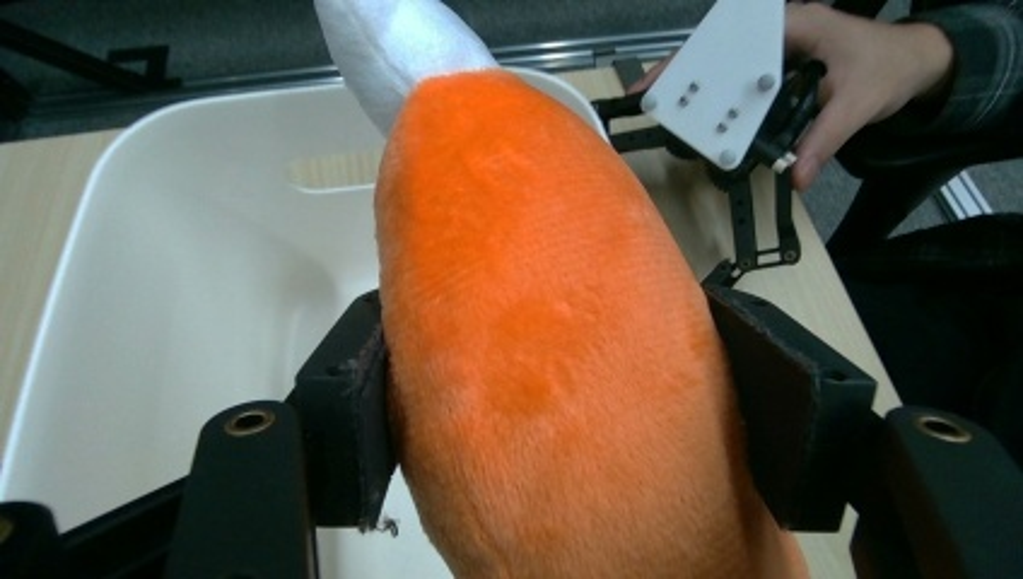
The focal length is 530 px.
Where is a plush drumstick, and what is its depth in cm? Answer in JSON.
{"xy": [565, 416], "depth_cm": 6.8}
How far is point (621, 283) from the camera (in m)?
0.075
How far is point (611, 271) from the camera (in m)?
0.075
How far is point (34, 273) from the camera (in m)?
0.323
